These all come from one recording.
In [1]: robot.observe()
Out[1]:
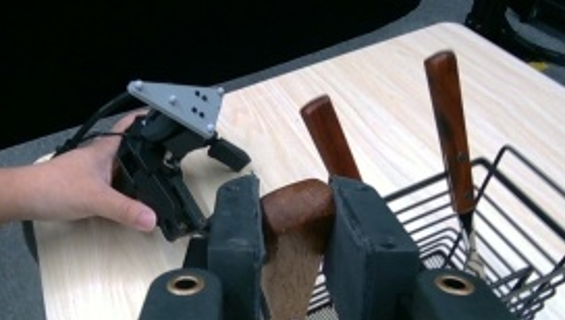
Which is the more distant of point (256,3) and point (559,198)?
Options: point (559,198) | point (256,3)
point (256,3)
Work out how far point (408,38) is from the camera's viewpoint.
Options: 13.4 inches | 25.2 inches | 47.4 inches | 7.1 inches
25.2 inches
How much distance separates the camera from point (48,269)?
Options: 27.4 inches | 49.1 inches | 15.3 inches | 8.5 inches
15.3 inches
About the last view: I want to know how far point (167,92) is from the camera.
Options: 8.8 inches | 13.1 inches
13.1 inches
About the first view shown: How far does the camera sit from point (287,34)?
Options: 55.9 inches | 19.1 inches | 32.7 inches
55.9 inches
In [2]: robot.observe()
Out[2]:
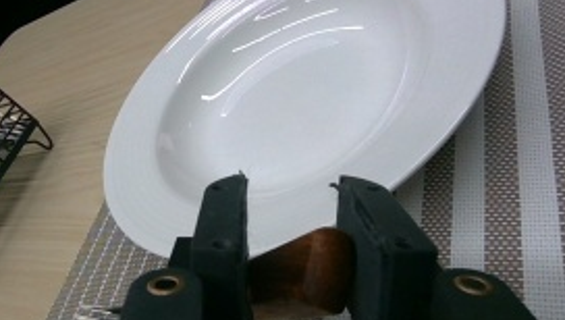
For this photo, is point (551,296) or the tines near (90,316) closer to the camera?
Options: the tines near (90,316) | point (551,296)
point (551,296)
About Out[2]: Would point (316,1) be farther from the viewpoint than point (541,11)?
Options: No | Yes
Yes
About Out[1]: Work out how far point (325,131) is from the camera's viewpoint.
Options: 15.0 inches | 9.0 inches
9.0 inches
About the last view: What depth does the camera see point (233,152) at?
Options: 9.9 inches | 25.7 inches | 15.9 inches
9.9 inches
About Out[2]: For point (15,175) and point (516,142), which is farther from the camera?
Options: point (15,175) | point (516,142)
point (15,175)
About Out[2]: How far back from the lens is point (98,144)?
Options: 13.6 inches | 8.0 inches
13.6 inches
